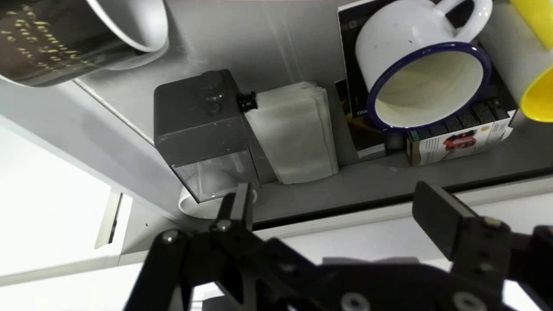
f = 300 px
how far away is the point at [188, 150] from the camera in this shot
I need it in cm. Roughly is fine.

Around 29 cm

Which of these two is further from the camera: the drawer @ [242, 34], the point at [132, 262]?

The point at [132, 262]

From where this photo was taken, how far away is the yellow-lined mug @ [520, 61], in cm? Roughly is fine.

Around 23 cm

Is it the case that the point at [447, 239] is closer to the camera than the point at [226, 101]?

Yes

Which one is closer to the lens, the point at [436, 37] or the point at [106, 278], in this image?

The point at [436, 37]

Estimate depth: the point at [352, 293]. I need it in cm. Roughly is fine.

Around 7 cm

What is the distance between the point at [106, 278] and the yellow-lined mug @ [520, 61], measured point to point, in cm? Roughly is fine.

Around 44 cm

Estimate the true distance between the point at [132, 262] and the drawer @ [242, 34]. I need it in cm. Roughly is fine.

Around 27 cm

